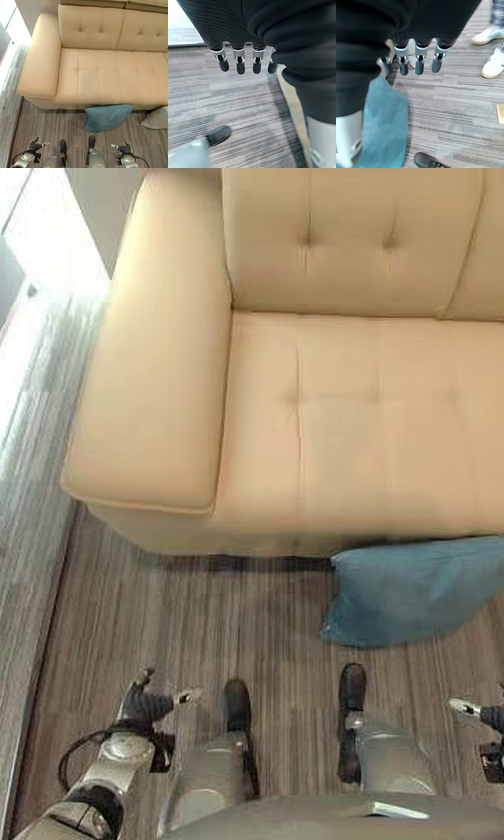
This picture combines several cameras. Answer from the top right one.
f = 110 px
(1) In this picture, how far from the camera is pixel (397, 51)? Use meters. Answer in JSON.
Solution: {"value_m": 0.151}
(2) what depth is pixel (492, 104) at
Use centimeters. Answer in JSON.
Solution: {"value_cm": 59.7}
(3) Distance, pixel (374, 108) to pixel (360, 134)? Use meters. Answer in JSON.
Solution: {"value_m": 0.350}
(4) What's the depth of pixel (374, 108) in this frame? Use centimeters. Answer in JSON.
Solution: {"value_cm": 39.3}
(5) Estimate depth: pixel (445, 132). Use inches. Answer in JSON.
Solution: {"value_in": 21.7}
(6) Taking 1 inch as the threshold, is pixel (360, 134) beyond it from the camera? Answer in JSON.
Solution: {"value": true}
